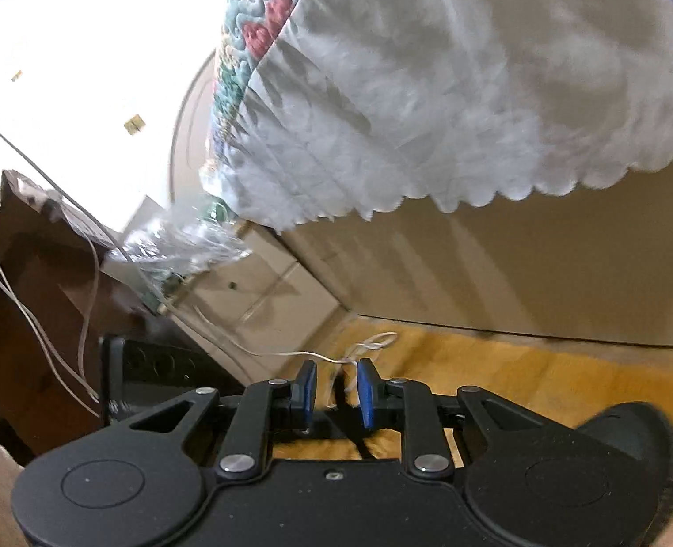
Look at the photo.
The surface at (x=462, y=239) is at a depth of 33.4 cm.
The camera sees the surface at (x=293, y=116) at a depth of 32.4 cm.
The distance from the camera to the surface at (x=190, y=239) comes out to 77.6 cm.
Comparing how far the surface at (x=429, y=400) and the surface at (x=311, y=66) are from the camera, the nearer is the surface at (x=429, y=400).
